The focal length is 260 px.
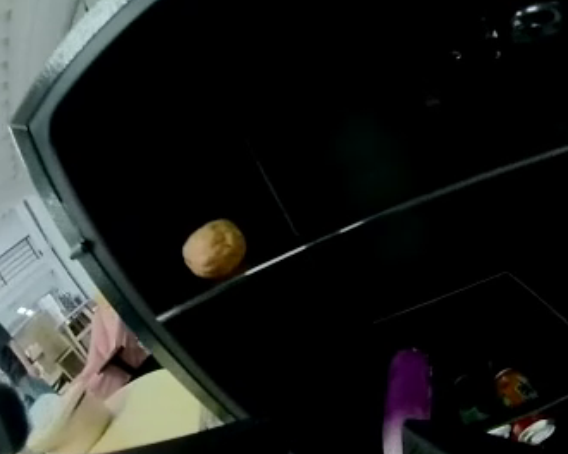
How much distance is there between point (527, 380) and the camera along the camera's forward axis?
21.9cm

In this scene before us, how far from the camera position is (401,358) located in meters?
0.203

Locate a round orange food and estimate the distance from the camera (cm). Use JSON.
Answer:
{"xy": [214, 245], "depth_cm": 14.6}

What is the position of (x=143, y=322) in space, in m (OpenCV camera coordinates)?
(-0.095, 0.058, 0.160)

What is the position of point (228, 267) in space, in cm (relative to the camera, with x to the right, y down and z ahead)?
(-3.2, 2.2, 14.9)

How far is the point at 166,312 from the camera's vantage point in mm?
156

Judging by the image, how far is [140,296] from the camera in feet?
0.508

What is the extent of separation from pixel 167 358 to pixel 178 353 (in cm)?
1.3

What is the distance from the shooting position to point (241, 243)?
0.513 ft

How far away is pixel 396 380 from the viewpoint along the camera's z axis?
0.185 meters

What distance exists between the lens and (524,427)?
17.2 cm

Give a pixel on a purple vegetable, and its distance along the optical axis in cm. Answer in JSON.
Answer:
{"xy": [405, 396], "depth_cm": 16.7}

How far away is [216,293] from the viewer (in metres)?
0.140
